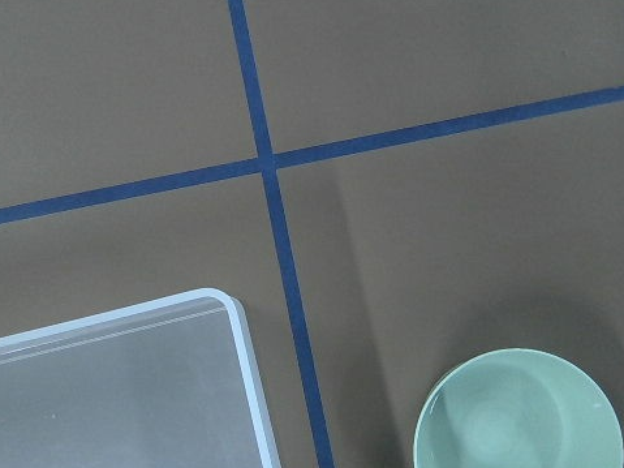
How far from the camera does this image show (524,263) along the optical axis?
0.387 m

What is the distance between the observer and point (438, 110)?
0.390 metres

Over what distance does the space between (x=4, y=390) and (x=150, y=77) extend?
0.220 m

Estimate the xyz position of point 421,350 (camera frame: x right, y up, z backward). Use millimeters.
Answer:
(69, -74, -385)

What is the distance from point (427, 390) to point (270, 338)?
105mm

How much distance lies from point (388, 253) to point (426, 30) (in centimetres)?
14.5

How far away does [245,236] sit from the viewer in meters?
0.386

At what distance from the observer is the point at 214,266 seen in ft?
1.264

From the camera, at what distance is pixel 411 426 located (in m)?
0.383

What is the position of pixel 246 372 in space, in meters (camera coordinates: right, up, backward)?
(-0.041, -0.087, -0.379)

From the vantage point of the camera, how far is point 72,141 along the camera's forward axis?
387mm

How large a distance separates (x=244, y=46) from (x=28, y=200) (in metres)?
0.170

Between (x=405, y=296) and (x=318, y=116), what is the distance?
128mm

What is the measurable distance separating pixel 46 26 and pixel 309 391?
0.289 meters

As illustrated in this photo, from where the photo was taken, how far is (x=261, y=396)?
1.253ft

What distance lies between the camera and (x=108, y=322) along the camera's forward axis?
38.2 centimetres

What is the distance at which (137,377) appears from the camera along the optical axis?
0.382m

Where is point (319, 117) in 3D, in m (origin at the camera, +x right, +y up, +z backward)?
(0.005, 0.074, -0.389)
